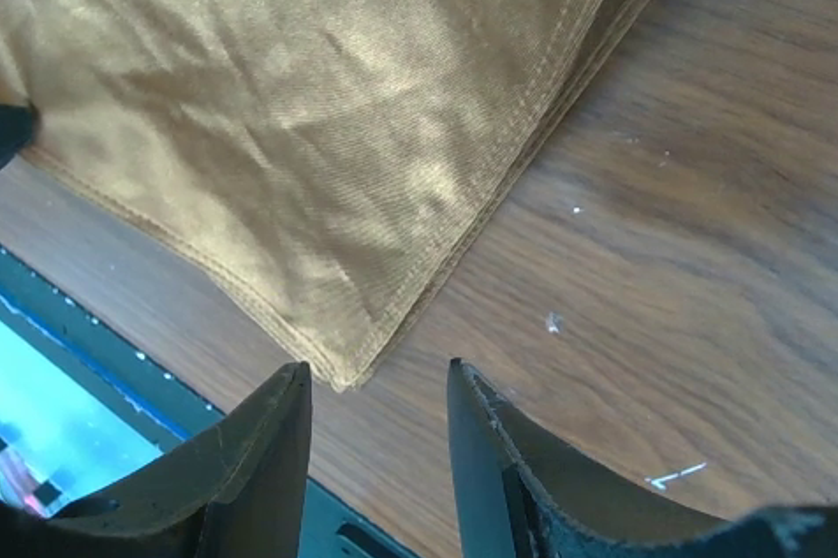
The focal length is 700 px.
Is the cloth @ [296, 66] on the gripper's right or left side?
Left
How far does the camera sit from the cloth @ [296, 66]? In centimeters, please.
20 cm
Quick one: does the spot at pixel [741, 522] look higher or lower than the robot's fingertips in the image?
Lower
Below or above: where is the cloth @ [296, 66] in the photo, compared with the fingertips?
Above
